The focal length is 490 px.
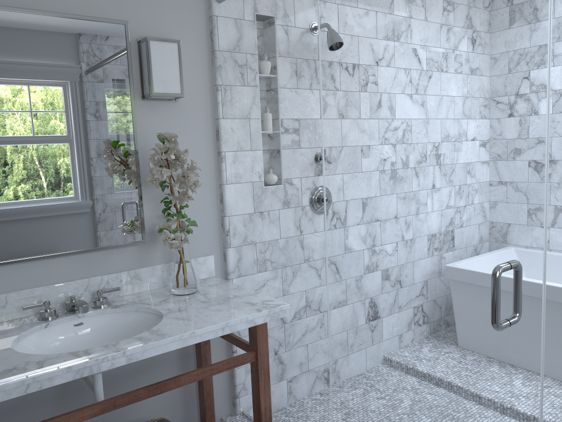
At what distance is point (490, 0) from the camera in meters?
5.76

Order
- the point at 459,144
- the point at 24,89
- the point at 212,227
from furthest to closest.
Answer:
the point at 459,144, the point at 212,227, the point at 24,89

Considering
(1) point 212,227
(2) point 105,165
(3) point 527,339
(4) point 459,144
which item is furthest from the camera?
(4) point 459,144

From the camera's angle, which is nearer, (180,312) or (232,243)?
(180,312)

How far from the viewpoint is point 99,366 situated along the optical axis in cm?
153

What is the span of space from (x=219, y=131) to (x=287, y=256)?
2403 mm

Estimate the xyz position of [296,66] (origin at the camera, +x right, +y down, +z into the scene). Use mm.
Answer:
(174, -1609, 5415)

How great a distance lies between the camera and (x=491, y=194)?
5.15m

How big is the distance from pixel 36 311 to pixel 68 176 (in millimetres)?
563

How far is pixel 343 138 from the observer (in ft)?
16.5

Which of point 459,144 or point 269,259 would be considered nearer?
point 269,259

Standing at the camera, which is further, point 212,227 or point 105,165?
point 212,227

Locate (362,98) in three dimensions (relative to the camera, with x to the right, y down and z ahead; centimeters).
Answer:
(87, -120, 519)

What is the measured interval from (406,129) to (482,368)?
2454 millimetres

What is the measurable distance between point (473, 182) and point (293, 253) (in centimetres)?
209

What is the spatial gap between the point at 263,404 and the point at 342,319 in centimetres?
240

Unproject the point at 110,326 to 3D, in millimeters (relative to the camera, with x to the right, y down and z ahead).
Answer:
(-705, 476, 2014)

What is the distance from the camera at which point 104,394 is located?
7.18ft

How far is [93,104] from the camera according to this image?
6.70ft

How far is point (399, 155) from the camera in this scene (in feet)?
16.3

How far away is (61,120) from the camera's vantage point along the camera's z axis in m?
1.97

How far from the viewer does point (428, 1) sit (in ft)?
18.3

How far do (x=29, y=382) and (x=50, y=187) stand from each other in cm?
84
